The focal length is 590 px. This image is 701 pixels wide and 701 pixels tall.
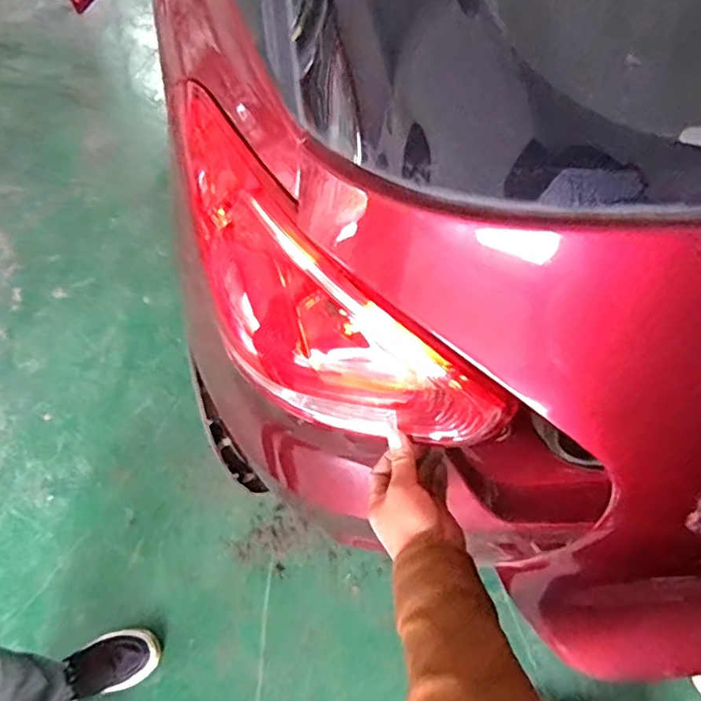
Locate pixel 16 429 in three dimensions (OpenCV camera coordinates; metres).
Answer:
(-0.889, 0.211, 1.583)

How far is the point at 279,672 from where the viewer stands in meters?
1.251

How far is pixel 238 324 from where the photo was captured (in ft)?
2.014

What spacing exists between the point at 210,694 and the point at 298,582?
27.6cm

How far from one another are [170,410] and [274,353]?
106.8 centimetres

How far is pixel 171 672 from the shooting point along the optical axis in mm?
1257

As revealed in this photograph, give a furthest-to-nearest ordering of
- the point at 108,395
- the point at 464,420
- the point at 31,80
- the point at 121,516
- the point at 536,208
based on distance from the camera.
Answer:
the point at 31,80 > the point at 108,395 > the point at 121,516 > the point at 464,420 > the point at 536,208

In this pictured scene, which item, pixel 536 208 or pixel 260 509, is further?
pixel 260 509

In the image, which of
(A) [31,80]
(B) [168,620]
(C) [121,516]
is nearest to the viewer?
(B) [168,620]

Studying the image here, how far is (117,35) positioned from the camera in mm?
2401

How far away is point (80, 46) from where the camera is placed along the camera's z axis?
7.564 feet

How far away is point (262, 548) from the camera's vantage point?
137.2 centimetres

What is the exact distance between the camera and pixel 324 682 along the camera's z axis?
1261 millimetres

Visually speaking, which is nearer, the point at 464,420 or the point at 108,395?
the point at 464,420

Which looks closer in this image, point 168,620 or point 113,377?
point 168,620

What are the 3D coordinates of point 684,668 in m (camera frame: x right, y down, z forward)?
(0.293, 0.278, 0.521)

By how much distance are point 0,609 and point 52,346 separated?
2.228 feet

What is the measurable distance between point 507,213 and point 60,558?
144.1 cm

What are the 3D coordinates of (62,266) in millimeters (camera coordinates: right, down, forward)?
(-882, -258, 1822)

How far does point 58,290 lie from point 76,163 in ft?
1.612

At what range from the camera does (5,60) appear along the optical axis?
213.8cm

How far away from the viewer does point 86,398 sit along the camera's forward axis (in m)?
1.608

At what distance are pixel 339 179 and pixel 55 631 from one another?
1348 mm
